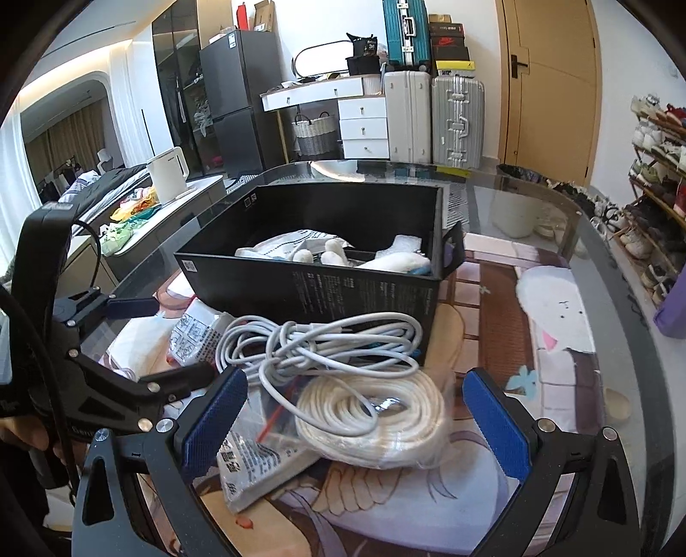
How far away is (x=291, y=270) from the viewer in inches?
5.17

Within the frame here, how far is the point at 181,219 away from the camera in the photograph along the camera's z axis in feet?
2.621

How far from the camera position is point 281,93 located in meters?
1.492

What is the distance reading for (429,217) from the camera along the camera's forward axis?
0.206 m

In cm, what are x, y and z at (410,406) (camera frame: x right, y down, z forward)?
(2.7, 5.4, 11.9)

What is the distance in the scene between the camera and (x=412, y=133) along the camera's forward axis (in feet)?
4.900

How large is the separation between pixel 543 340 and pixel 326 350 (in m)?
0.164

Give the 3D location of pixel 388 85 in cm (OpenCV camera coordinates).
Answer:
(20.8, -136.8, 128.8)

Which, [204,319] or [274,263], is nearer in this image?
[274,263]

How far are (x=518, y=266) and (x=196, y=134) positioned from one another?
9.829ft

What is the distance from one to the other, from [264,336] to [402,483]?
11.4cm

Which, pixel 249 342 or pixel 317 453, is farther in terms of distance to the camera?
pixel 249 342

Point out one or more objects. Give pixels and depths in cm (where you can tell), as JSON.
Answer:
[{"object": "glass table", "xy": [558, 206]}, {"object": "flatter printed pouch", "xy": [257, 463], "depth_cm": 11.3}, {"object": "black box", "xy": [309, 291], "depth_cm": 13.9}]

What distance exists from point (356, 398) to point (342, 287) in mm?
57

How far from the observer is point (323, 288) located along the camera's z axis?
0.442 feet

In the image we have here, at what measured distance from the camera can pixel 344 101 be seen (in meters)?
1.470

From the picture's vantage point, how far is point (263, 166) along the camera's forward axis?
6.479 ft

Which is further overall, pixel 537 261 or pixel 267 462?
pixel 537 261
